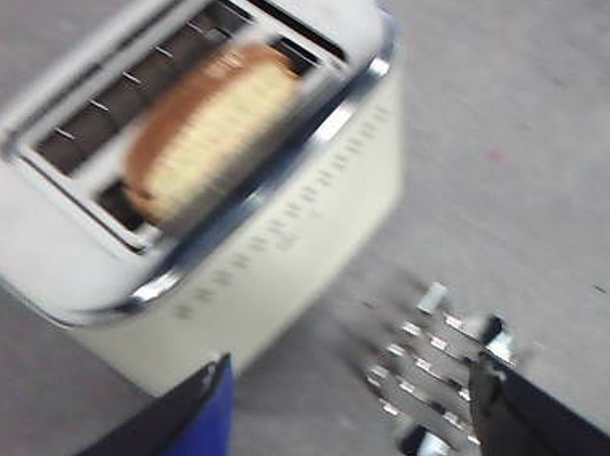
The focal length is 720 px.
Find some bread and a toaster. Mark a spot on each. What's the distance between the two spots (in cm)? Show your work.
Bread: at (229, 102), depth ≈ 36.7 cm
Toaster: at (197, 287), depth ≈ 37.4 cm
Offset across the image ≈ 9.6 cm
Depth offset = 37.4 - 36.7 = 0.7 cm
Distance = sqrt(offset across the image^2 + depth offset^2) = sqrt(9.6^2 + 0.7^2) = 9.6 cm
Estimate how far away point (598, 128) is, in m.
0.58
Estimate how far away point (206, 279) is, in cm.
37.5
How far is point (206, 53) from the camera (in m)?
0.44
